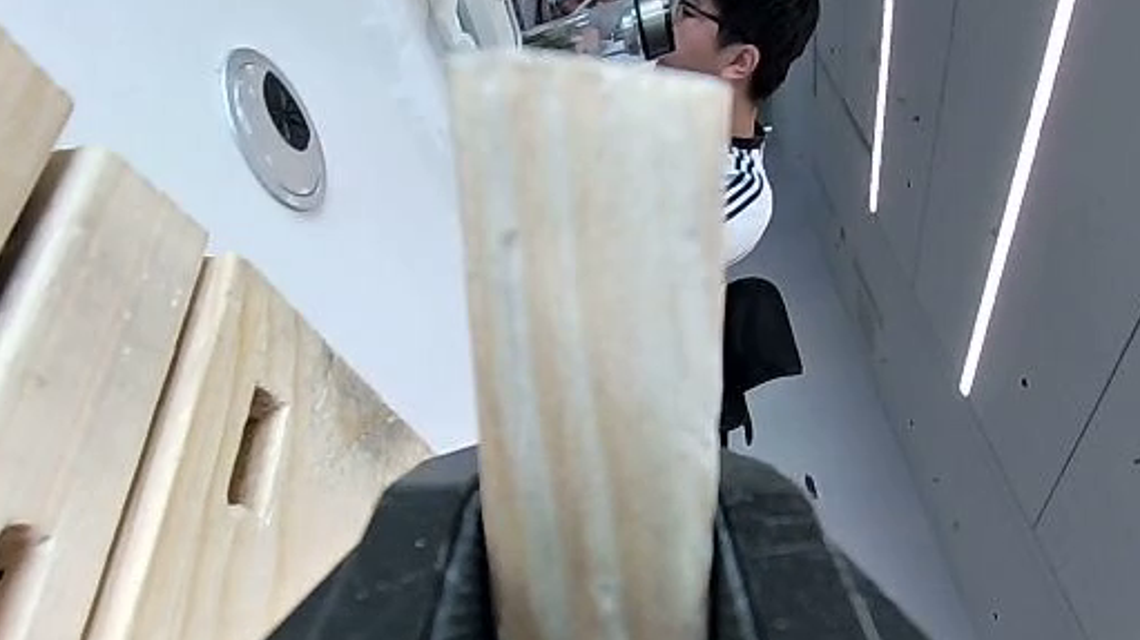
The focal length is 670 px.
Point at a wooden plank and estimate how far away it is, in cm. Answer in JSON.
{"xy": [592, 255], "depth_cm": 6.2}
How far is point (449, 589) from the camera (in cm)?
6.1
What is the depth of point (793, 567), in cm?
6.2
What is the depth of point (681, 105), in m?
0.060
